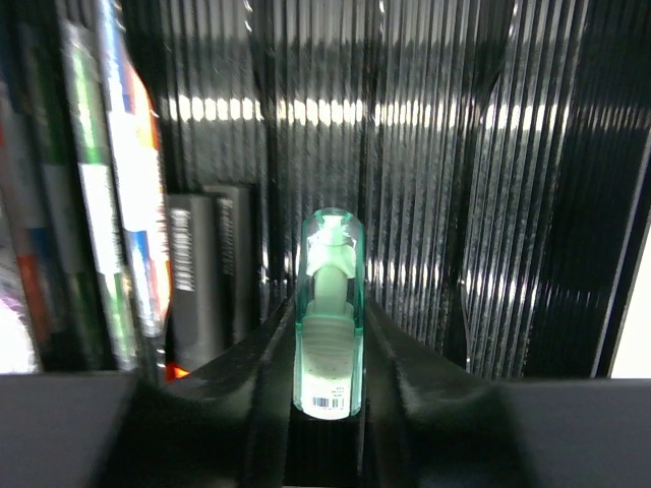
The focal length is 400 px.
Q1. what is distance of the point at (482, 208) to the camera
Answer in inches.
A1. About 6.8 in

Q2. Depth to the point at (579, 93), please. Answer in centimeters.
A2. About 15.5 cm

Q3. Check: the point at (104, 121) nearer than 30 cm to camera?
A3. Yes

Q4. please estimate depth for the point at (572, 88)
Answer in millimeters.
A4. About 157 mm

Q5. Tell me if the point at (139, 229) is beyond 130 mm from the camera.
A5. Yes

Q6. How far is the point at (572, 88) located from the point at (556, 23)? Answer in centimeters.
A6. About 2.5 cm

